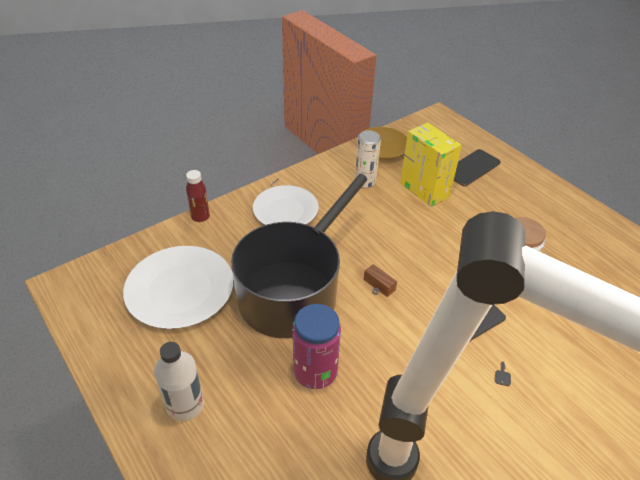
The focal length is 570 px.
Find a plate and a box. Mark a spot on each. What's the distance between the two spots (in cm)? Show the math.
Plate: pixel (285, 205), depth ≈ 133.0 cm
Box: pixel (429, 163), depth ≈ 128.1 cm
Offset in the image plane ≈ 33.6 cm
Depth offset = 133.0 - 128.1 = 4.9 cm
Distance = sqrt(offset in the image plane^2 + depth offset^2) = sqrt(33.6^2 + 4.9^2) = 34.0 cm
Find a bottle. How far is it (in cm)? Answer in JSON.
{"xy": [197, 197], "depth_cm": 123.9}
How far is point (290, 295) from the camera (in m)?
1.14
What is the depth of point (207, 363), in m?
1.03
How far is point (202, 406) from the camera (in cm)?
96.7
